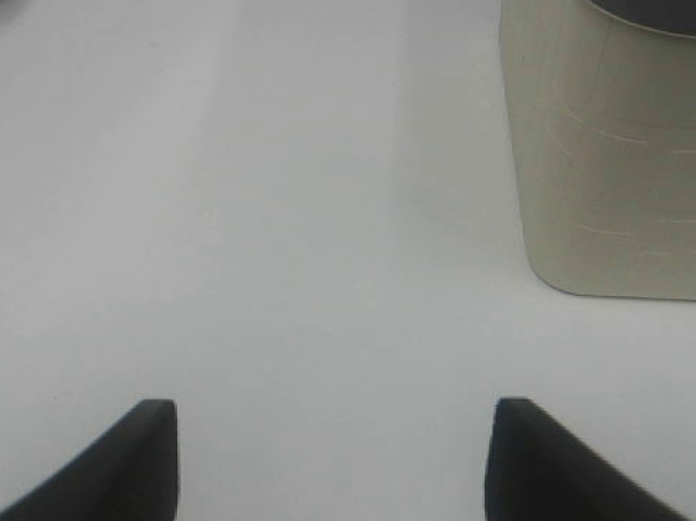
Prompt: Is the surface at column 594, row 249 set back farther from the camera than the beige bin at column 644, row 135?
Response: Yes

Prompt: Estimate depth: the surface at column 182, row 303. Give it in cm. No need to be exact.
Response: 44 cm

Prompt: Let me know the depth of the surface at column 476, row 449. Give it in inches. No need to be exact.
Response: 15 in

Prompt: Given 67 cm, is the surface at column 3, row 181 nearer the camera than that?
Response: Yes

